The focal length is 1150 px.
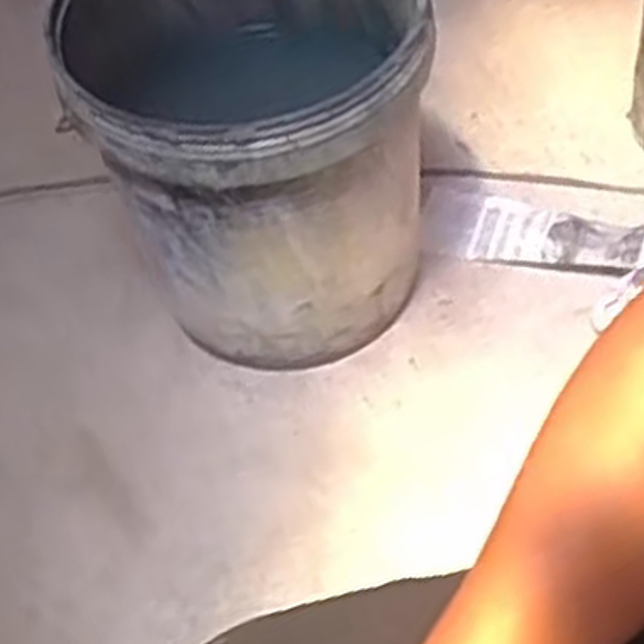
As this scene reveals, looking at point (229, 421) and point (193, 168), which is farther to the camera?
point (229, 421)

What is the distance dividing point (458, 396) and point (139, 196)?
1.126 ft

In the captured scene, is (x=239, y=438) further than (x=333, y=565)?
Yes

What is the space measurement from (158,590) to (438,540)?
0.804 feet

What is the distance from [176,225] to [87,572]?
12.20 inches

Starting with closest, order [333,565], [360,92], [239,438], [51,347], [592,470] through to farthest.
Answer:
[592,470] → [360,92] → [333,565] → [239,438] → [51,347]

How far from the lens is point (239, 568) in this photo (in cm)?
98.2

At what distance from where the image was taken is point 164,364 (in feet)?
3.829

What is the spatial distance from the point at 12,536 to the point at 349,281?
1.253 feet

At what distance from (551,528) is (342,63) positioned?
78.0 centimetres

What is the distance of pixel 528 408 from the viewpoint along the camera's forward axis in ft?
3.458

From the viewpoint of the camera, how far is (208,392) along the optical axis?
1.133 metres

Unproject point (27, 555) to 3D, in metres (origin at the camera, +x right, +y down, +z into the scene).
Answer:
(-0.263, 0.209, 1.030)

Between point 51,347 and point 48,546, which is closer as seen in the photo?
point 48,546

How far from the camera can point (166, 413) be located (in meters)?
1.121

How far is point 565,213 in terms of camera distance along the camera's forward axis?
1201 mm

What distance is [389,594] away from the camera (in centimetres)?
52.0

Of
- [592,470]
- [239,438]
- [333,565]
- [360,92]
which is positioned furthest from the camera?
[239,438]

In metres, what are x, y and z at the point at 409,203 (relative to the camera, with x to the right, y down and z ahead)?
(0.080, -0.104, 1.052)

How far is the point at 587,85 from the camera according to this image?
132.3 cm

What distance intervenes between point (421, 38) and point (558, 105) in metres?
0.429

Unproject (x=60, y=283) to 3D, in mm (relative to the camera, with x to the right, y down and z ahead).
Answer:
(-277, -38, 1257)

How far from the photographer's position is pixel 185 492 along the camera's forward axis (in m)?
1.054
